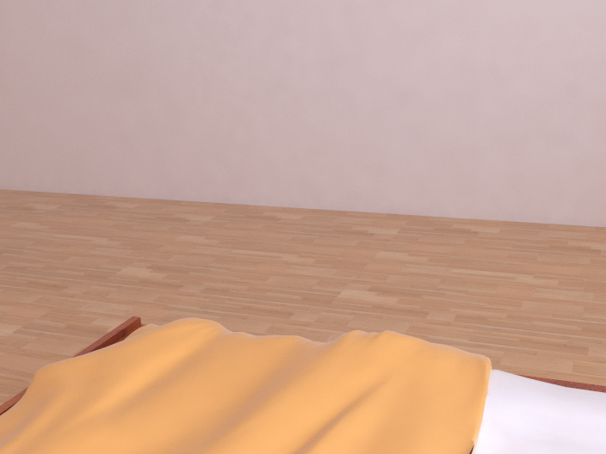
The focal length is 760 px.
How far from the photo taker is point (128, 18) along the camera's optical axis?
3364 mm

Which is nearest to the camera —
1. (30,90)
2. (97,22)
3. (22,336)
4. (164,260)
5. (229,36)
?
(22,336)

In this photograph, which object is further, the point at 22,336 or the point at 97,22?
the point at 97,22

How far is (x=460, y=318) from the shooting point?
214 centimetres

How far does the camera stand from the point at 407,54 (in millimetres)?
2920

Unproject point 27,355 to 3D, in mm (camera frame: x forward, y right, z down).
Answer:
(2085, -733, 342)

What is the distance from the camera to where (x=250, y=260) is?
2.70 m

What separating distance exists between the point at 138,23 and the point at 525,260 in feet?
6.43

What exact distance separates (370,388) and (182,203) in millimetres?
2471

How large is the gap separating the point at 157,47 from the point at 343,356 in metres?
2.46

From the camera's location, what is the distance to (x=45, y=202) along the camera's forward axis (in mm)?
3649

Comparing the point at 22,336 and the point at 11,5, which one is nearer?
the point at 22,336

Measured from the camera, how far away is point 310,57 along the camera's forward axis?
308 cm

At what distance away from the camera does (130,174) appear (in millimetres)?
3613

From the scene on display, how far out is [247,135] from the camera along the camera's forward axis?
3303 millimetres

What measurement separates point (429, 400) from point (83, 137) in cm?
291

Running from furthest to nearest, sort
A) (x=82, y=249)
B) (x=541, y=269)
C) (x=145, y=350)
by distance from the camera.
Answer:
(x=82, y=249)
(x=541, y=269)
(x=145, y=350)

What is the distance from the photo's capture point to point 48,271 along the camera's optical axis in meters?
2.72

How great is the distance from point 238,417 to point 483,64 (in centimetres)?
209

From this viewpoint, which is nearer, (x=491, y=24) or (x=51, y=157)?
(x=491, y=24)

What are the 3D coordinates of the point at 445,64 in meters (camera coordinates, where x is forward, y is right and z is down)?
(2.87, 0.54, -0.62)

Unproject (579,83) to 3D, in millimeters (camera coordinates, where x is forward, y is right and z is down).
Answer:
(2705, 1000, -518)

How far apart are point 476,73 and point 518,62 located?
16 cm
